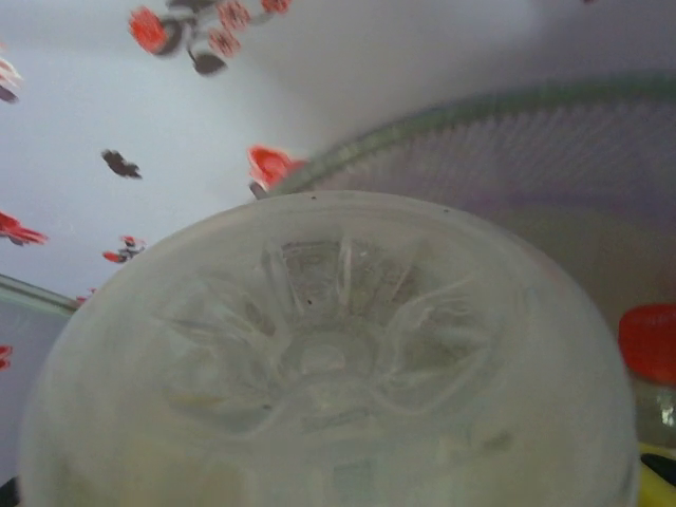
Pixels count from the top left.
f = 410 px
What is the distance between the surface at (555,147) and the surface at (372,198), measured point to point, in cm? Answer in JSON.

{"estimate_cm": 5.7}

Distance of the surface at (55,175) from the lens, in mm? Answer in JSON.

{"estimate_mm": 443}

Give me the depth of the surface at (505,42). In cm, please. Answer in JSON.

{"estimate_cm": 27.5}

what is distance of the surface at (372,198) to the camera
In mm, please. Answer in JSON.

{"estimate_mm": 140}

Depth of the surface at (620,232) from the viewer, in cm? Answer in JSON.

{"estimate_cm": 12.9}

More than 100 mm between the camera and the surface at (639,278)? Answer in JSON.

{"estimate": true}

